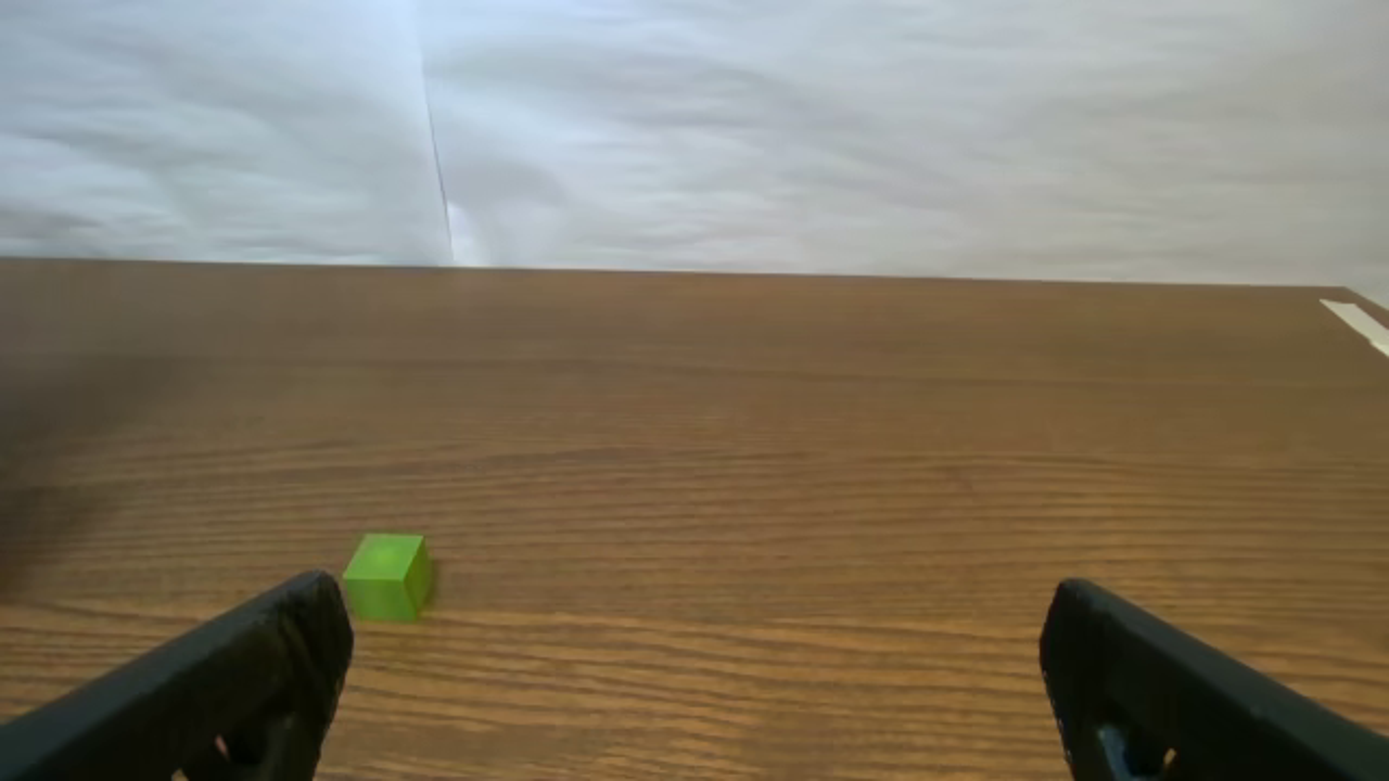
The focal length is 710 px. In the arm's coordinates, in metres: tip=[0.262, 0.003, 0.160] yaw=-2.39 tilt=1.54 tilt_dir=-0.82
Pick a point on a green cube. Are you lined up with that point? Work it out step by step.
Green cube: at (387, 578)
Going straight down, the gripper lands: below the image
Error right in the image ≈ -0.130 m
Error up in the image ≈ 0.149 m
Image right, in the arm's axes = (cos(yaw), sin(yaw)) = (cos(-2.39), sin(-2.39)) = (-0.731, -0.683)
Image up, in the arm's axes = (-sin(yaw), cos(yaw)) = (0.683, -0.731)
Move = error right × image right + error up × image up = -0.130 × (-0.731, -0.683) + 0.149 × (0.683, -0.731) = (0.197, -0.020) m
Goal = tip + move = (0.262, 0.003) + (0.197, -0.020) = (0.459, -0.017) m
Distance to move = √(0.197² + (-0.020)²) = 0.198 m
Lined up (within 0.02 m)? 0.198 ≥ 0.02, so no
